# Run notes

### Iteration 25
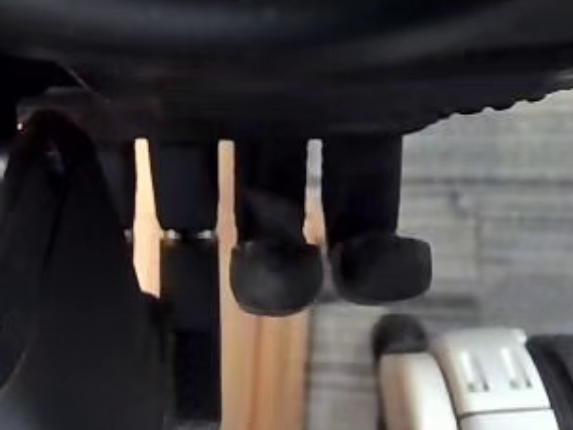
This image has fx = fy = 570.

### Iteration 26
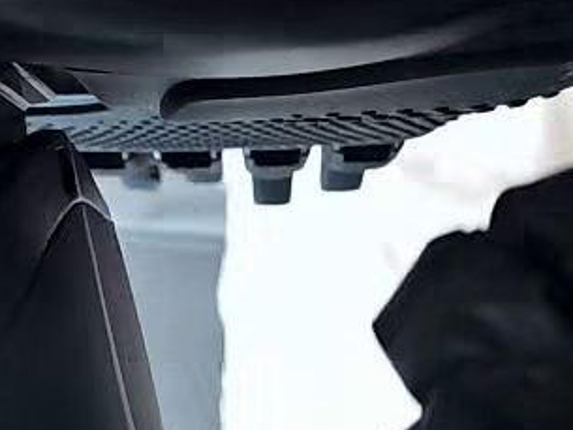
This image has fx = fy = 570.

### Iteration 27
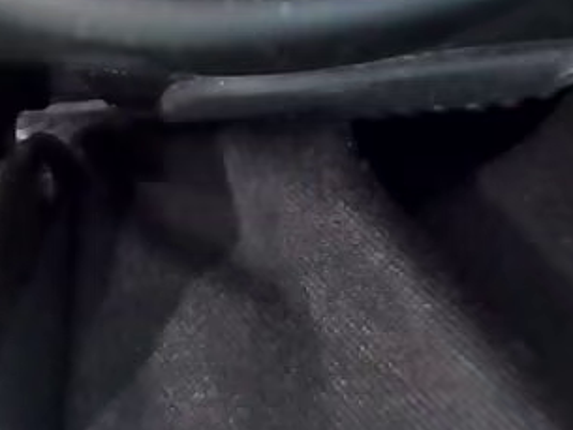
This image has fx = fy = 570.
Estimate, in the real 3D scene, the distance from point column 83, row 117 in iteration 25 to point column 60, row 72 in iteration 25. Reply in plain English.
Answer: Going straight from point column 83, row 117 in iteration 25 to point column 60, row 72 in iteration 25 covers 1.7 centimetres.
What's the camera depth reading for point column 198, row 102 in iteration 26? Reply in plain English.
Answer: The distance from the camera to point column 198, row 102 in iteration 26 is 7.0 centimetres.
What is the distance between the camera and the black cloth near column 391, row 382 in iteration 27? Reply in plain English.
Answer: The estimated depth of the black cloth near column 391, row 382 in iteration 27 from the camera is 6.2 centimetres.
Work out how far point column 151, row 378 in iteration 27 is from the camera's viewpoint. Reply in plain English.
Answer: Point column 151, row 378 in iteration 27 sits 6.4 centimetres from the camera.
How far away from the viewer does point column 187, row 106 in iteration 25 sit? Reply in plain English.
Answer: Point column 187, row 106 in iteration 25 sits 7.2 centimetres from the camera.
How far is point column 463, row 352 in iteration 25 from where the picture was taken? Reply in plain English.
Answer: The distance between the lens and point column 463, row 352 in iteration 25 is 32.3 centimetres.
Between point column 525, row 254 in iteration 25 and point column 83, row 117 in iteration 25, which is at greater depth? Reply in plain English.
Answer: Of point column 525, row 254 in iteration 25 and point column 83, row 117 in iteration 25, the one sitting further away is point column 525, row 254 in iteration 25.
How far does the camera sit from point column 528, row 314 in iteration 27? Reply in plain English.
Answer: The depth of point column 528, row 314 in iteration 27 is 7.2 centimetres.
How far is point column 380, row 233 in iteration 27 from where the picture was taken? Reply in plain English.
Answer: The photo places point column 380, row 233 in iteration 27 at a depth of 7.0 centimetres.
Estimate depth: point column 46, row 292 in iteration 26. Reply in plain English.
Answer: The range from the camera to point column 46, row 292 in iteration 26 is 6.1 centimetres.
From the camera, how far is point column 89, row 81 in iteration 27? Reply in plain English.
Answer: From the lens, point column 89, row 81 in iteration 27 is about 6.5 centimetres away.
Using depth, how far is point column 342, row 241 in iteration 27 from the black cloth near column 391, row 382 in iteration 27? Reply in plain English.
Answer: Between point column 342, row 241 in iteration 27 and the black cloth near column 391, row 382 in iteration 27, the distance is 1.7 centimetres.
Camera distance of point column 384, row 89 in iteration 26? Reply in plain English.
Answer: The photo places point column 384, row 89 in iteration 26 at a depth of 7.0 centimetres.
